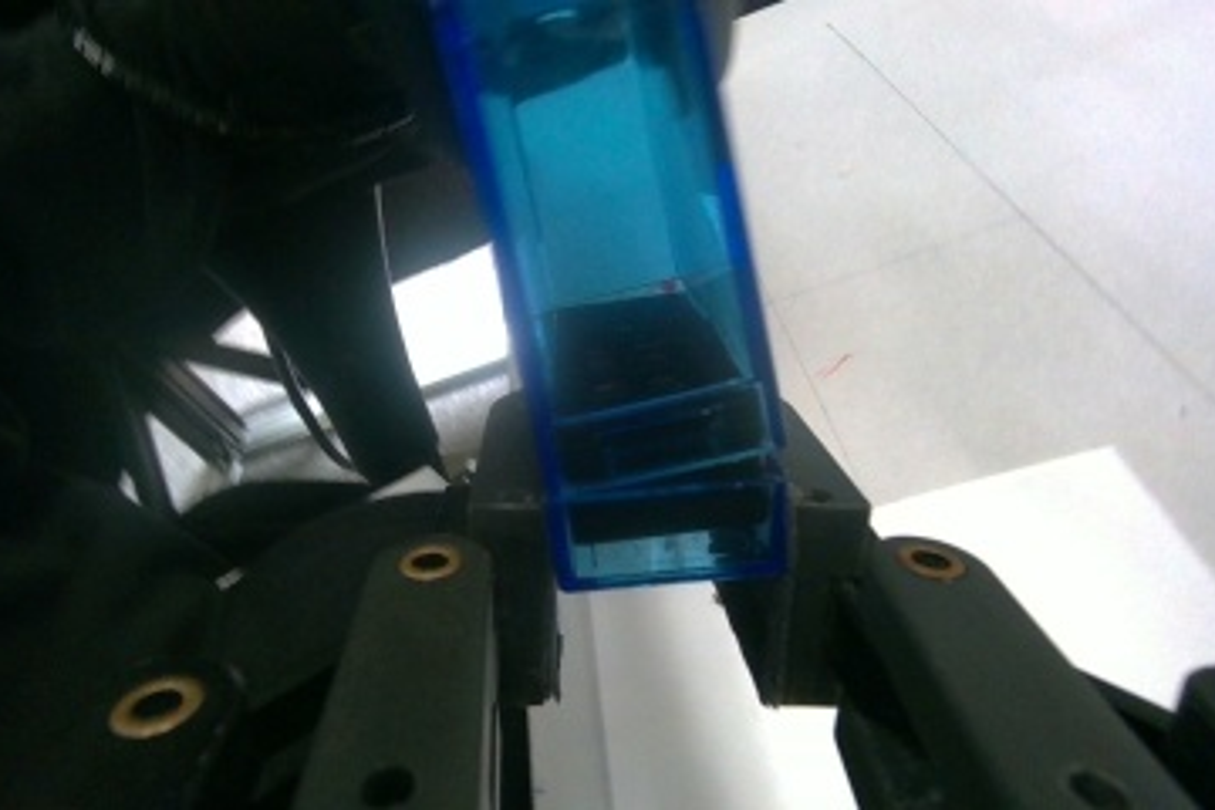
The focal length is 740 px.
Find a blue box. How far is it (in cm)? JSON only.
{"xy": [582, 75], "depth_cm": 7.7}
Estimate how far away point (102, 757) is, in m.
0.05
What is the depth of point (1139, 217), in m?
0.24
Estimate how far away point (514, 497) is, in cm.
8.0
